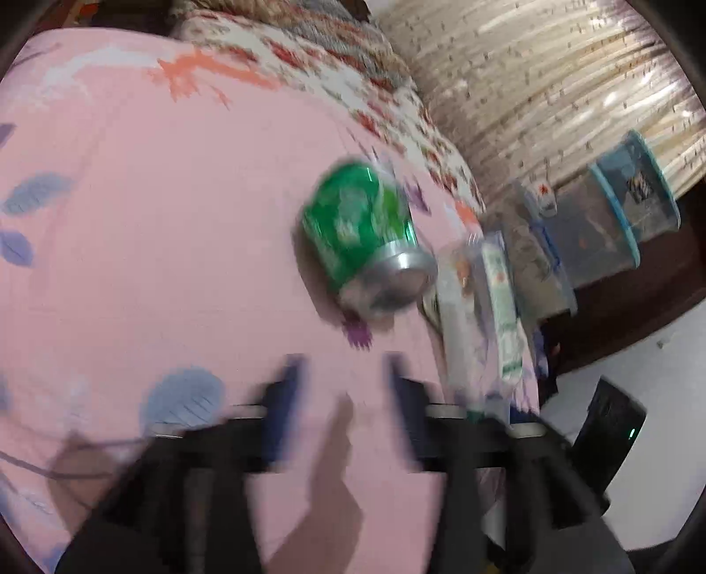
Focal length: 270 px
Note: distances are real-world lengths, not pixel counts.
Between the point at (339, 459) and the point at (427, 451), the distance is 7.8cm.
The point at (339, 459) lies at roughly 12.7cm from the camera.
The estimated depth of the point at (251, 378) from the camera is 11.6cm.
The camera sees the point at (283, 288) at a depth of 15.0cm.
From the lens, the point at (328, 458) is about 12.4cm away.
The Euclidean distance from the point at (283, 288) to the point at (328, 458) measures 9.6cm.
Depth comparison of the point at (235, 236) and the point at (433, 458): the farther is the point at (235, 236).
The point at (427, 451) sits 6.8cm from the camera.
